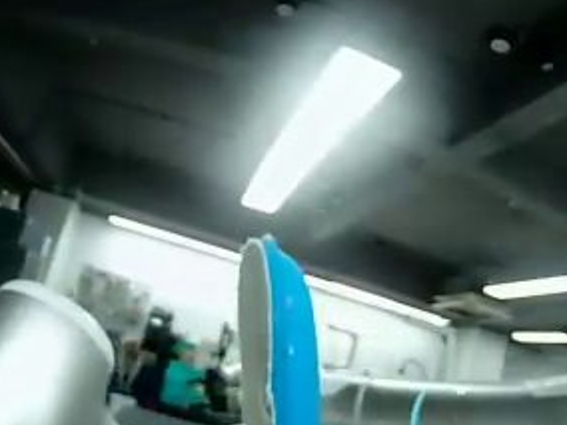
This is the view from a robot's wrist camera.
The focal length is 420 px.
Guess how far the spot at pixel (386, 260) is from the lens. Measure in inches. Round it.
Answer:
188 in
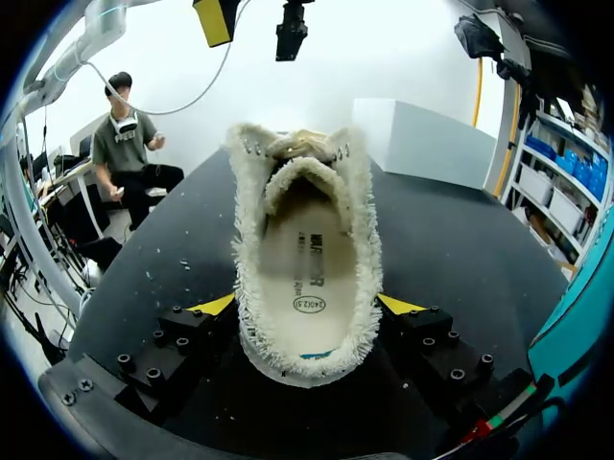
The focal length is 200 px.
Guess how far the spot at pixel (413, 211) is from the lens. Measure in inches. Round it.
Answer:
9 in
